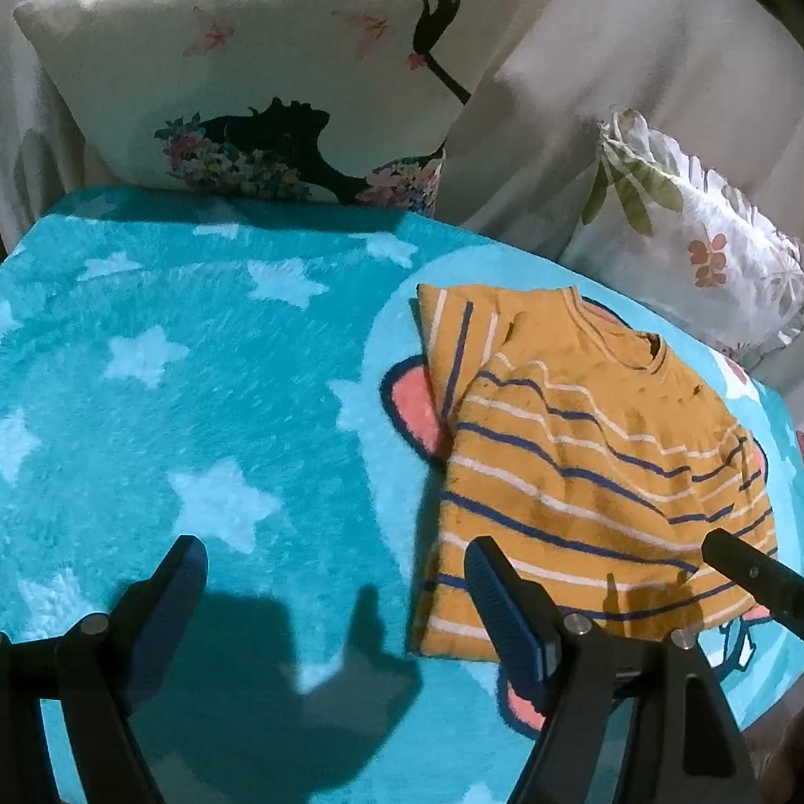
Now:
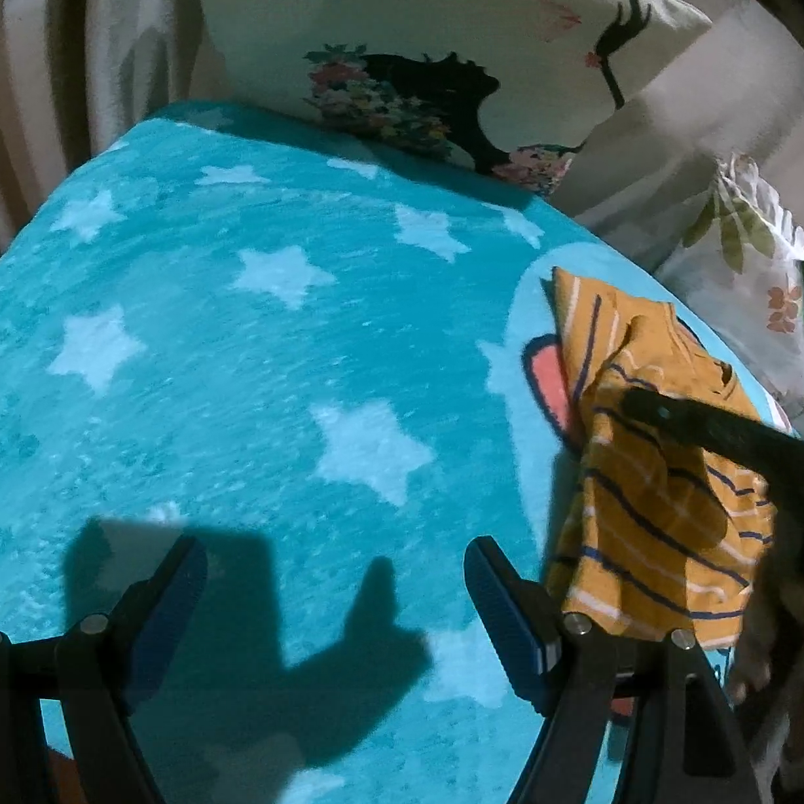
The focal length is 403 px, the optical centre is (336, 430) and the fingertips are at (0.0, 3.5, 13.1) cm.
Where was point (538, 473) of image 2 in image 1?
[400, 502]
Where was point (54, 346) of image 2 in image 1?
out of view
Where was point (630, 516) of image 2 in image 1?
[512, 529]
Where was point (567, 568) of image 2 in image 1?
[429, 596]
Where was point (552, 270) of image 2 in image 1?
[417, 288]
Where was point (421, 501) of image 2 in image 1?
[269, 548]
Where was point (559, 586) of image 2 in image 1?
[424, 614]
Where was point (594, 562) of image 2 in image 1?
[451, 588]
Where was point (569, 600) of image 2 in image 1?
[428, 629]
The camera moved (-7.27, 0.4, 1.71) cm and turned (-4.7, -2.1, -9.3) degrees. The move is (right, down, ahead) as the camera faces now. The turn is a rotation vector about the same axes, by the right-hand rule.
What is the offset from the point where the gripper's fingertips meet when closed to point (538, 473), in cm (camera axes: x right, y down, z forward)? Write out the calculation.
Same point in image 1: (400, 502)
Lens distortion: too large to triangulate
Depth ≈ 19.8 cm
Right of the camera ≈ 10.9 cm
Down from the camera ≈ 2.3 cm
From the fingertips = (right, down, depth) - fingertips = (10.9, 2.3, 19.8) - (0.0, 3.5, 13.1) = (10.9, -1.2, 6.7) cm
If I closed now, would that point be between the fingertips? no
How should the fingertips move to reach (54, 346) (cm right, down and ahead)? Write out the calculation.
Same point in image 1: out of view, so can't triangulate
Depth ≈ 17.3 cm
Right of the camera ≈ -15.1 cm
Down from the camera ≈ -4.5 cm
From the fingertips = (right, down, depth) - fingertips = (-15.1, -4.5, 17.3) - (0.0, 3.5, 13.1) = (-15.1, -8.0, 4.2) cm
If I closed now, would that point be between the fingertips? no
